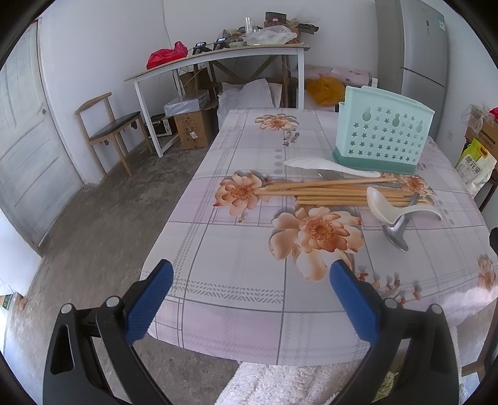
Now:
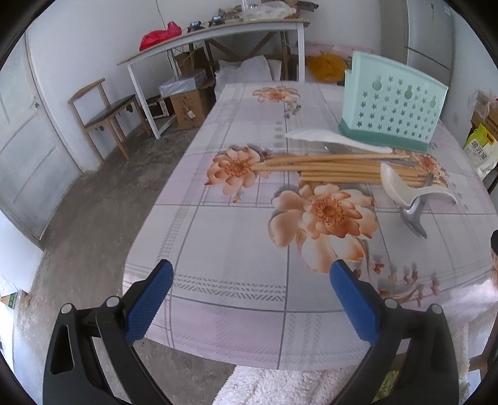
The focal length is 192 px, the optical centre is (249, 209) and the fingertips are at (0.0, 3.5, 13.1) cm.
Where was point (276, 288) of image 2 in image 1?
[275, 292]
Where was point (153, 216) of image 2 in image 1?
[167, 232]
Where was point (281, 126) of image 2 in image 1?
[280, 153]
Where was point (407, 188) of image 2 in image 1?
[392, 208]
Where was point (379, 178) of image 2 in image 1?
[366, 201]
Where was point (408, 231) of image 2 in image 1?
[391, 245]
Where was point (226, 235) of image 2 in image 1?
[233, 250]
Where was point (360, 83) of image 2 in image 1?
[351, 115]
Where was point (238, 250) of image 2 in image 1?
[243, 262]
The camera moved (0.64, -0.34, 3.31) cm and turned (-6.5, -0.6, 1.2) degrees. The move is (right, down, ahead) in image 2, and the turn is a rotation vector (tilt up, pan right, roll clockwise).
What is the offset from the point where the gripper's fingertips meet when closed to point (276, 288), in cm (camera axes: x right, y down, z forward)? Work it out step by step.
In image 1: (275, 292)
Lens distortion: too large to triangulate
Estimated depth: about 14.0 cm
Right of the camera: about 2.1 cm
Down from the camera: about 6.1 cm
Offset = (right, down, depth) - fingertips = (2.1, 6.1, 14.0) - (0.0, 3.5, 13.1) = (2.1, 2.6, 0.9) cm
Is that point where the fingertips would close? no
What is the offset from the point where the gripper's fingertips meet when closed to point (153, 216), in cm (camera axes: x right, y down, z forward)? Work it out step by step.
In image 1: (167, 232)
Lens distortion: too large to triangulate
Estimated depth: about 20.2 cm
Right of the camera: about -11.0 cm
Down from the camera: about 0.9 cm
Offset = (right, down, depth) - fingertips = (-11.0, 0.9, 20.2) - (0.0, 3.5, 13.1) = (-11.0, -2.6, 7.1) cm
Is that point where the fingertips would close? no
